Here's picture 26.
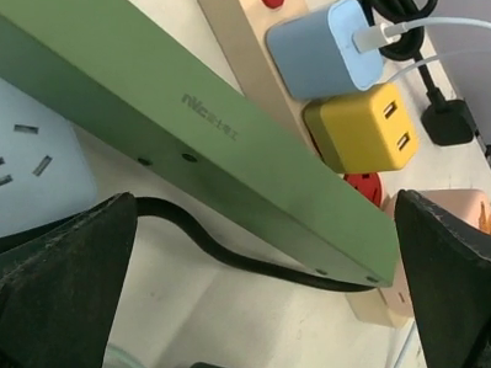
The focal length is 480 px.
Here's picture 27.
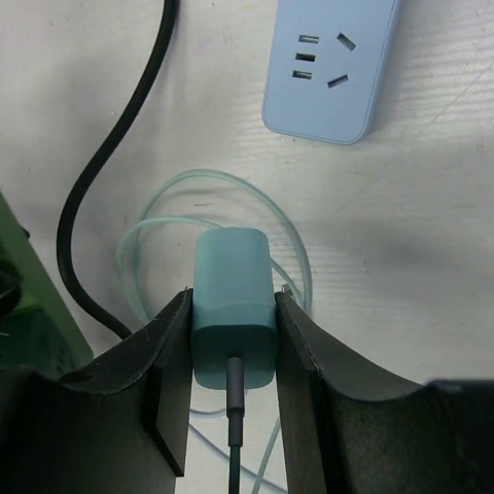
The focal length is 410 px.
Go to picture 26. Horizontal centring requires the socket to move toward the right.
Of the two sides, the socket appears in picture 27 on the right.
